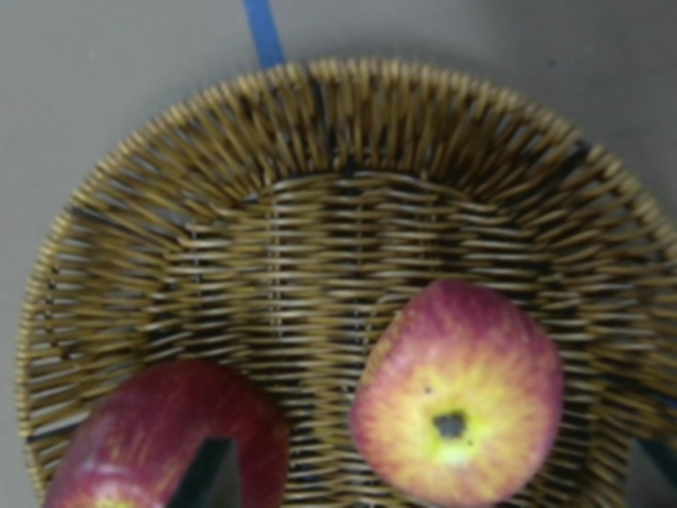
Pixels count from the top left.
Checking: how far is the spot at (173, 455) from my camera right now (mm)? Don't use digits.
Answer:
One hundred eighty-eight millimetres
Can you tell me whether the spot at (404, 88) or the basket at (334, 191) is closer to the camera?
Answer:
The spot at (404, 88)
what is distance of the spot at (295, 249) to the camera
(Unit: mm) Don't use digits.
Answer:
Two hundred forty-two millimetres
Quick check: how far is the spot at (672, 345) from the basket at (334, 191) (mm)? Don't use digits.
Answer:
One hundred twenty-nine millimetres
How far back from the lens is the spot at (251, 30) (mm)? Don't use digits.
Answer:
Two hundred thirty-eight millimetres
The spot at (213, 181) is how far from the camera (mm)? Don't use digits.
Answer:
Two hundred thirty-two millimetres
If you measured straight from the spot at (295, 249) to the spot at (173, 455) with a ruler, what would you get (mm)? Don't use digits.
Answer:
Eighty-seven millimetres
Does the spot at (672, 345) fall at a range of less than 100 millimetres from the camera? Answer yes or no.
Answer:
No
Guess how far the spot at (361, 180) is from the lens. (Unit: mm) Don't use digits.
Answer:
Two hundred thirty-six millimetres
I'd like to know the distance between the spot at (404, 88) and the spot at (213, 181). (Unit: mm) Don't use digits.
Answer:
Seventy-eight millimetres
